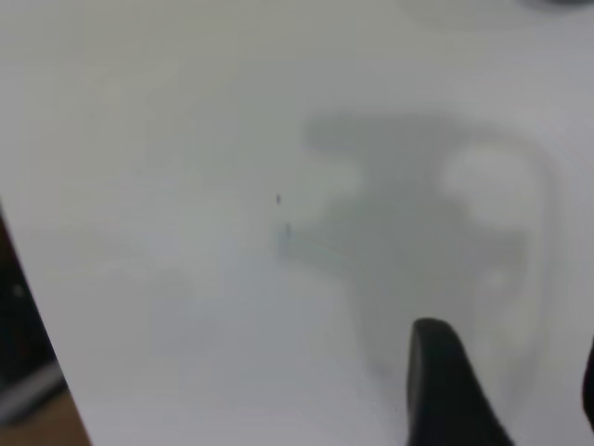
The depth of the point at (23, 19) is 442 mm.
The Euclidean distance from the point at (82, 366) to the point at (90, 263) measures 87 mm.
The scene depth at the point at (115, 238) is 445 mm.
The point at (161, 282) has a depth from the camera of 441 mm.
The point at (345, 413) and the point at (115, 238) sit about 221 mm from each other.
Measured from the camera, the point at (345, 413) is 421 mm away.
The distance separating the point at (161, 282) and the point at (23, 19) is roughly 228 mm.
